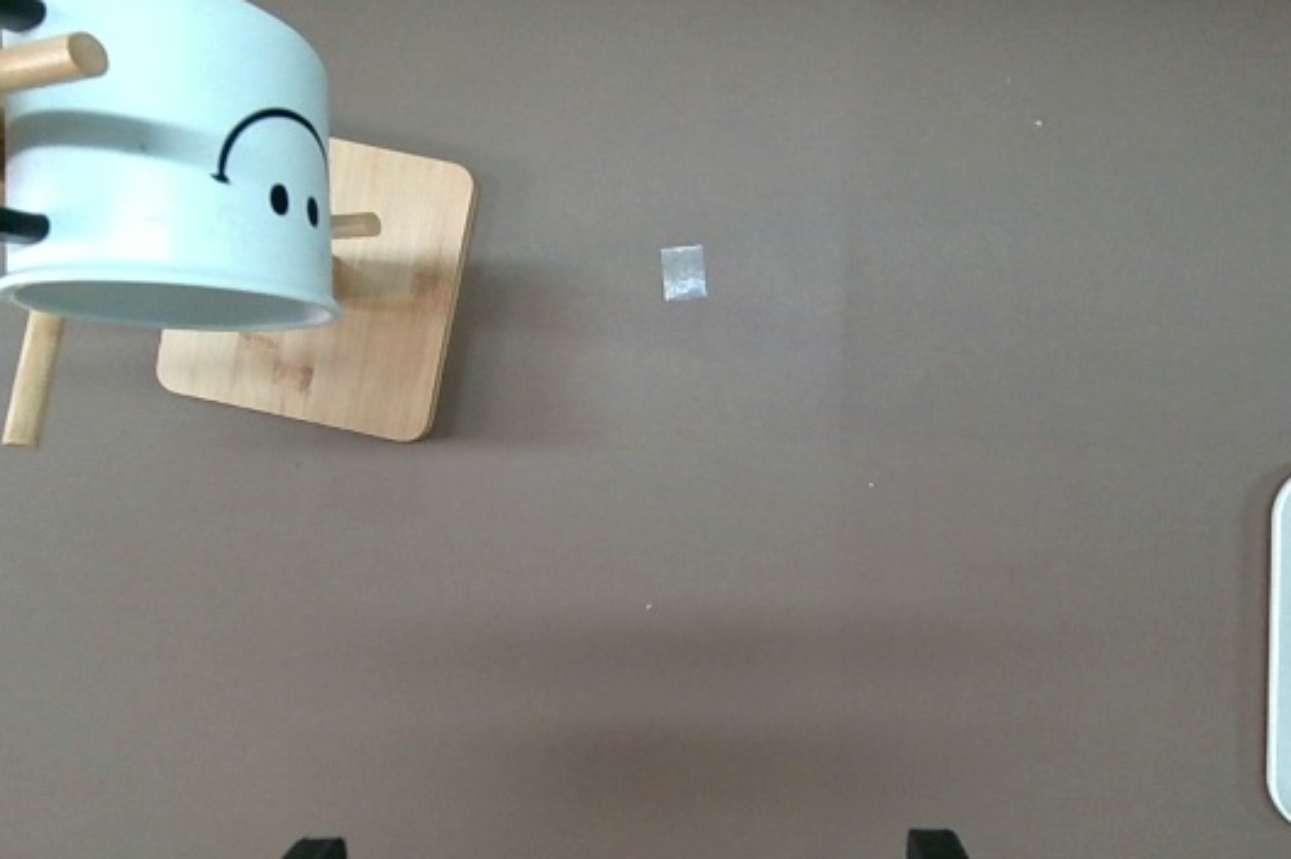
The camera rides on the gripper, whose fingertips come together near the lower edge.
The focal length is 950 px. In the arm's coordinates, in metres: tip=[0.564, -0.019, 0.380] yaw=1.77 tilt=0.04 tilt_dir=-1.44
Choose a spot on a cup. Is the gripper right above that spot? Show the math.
Cup: pixel (162, 147)
Spot straight below the gripper: (701, 547)
Error right in the image ≈ -0.137 m
Error up in the image ≈ 0.153 m
Image right, in the arm's axes = (cos(yaw), sin(yaw)) = (cos(1.77), sin(1.77)) = (-0.198, 0.980)
Image up, in the arm's axes = (-sin(yaw), cos(yaw)) = (-0.980, -0.198)
Move = error right · image right + error up · image up = -0.137 · (-0.198, 0.980) + 0.153 · (-0.980, -0.198) = (-0.123, -0.165) m
Target = tip + move = (0.564, -0.019) + (-0.123, -0.165) = (0.441, -0.184) m
Length of the move = √((-0.123)² + (-0.165)²) = 0.206 m
Lined up (within 0.02 m)? 0.206 ≥ 0.02, so no
